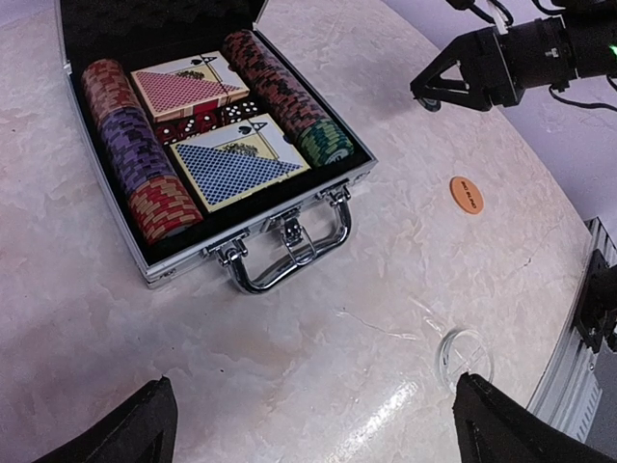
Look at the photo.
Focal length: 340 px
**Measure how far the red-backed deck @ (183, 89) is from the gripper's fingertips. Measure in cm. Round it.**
26 centimeters.

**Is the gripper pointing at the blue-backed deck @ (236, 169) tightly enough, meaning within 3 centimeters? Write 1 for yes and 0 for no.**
0

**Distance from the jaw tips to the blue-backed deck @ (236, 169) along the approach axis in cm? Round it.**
17 centimeters.

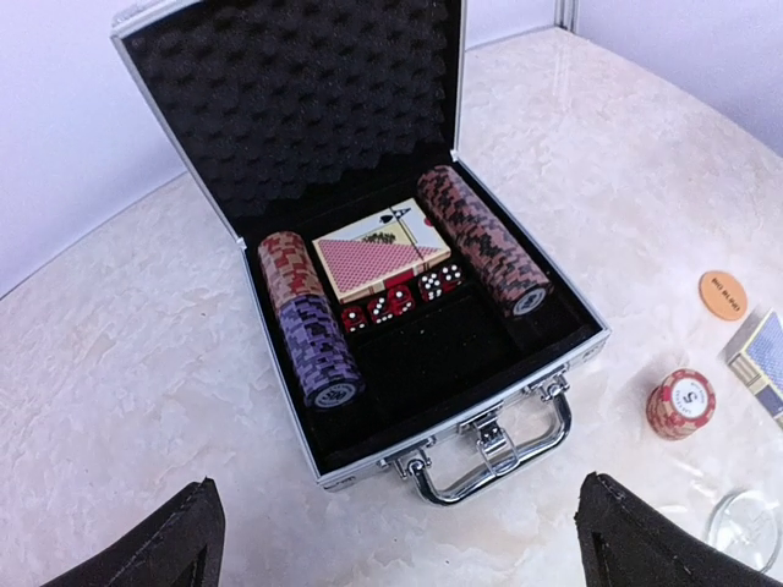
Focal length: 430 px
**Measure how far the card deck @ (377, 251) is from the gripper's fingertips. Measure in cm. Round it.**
25 centimeters.

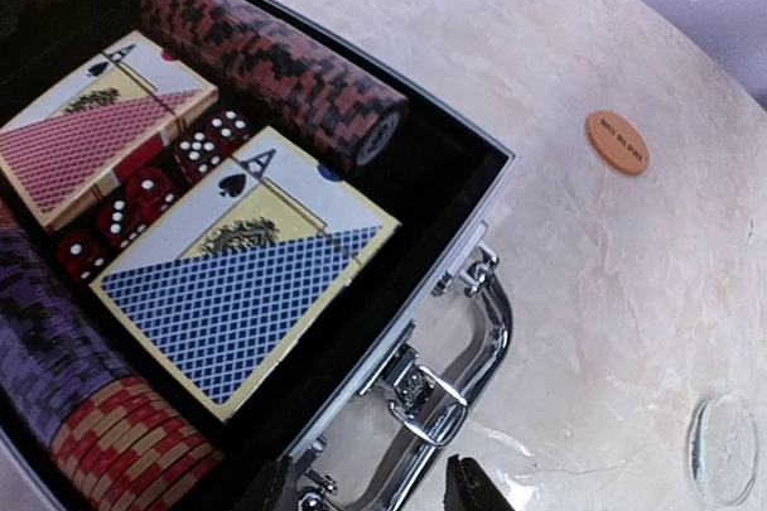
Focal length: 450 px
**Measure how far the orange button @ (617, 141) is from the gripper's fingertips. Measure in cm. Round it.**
24 centimeters.

